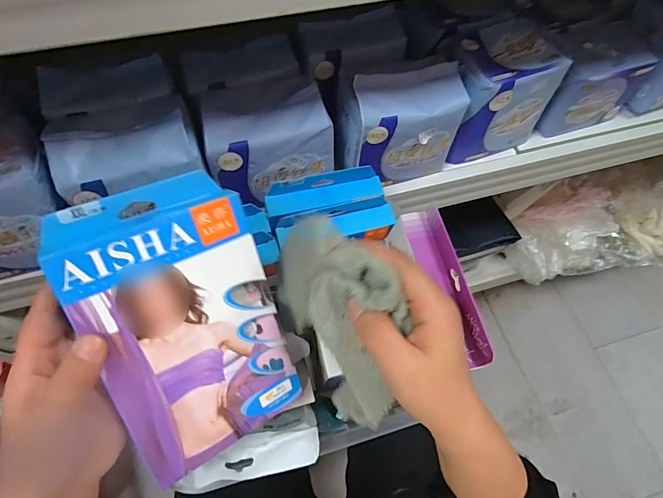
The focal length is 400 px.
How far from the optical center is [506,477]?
0.874ft

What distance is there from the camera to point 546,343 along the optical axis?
1.014 metres

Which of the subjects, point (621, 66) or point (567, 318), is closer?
point (621, 66)

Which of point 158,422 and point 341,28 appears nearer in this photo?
point 158,422

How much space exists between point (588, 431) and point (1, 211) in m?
1.144

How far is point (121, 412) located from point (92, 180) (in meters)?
0.203

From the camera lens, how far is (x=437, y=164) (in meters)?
0.492

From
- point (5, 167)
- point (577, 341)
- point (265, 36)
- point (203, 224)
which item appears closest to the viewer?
point (203, 224)

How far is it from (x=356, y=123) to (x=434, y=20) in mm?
175

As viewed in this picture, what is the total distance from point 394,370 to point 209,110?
0.288m

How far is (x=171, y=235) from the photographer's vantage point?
265 mm

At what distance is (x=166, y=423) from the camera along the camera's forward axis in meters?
0.285

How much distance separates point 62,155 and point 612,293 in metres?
1.191

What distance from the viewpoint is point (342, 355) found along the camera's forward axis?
0.918ft

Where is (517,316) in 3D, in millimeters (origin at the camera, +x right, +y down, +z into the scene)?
(490, 178, 1052)

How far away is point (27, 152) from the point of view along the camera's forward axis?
0.360 meters

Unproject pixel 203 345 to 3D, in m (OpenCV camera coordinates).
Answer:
(-0.090, 0.068, 0.289)

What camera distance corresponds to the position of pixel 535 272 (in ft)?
2.792

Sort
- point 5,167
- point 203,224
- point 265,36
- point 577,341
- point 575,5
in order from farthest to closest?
point 577,341 > point 575,5 > point 265,36 > point 5,167 > point 203,224

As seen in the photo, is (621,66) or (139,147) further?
(621,66)

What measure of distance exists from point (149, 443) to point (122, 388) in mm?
48

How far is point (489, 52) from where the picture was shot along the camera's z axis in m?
0.433

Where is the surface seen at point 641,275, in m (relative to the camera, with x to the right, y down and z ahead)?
(0.802, 0.068, 1.024)
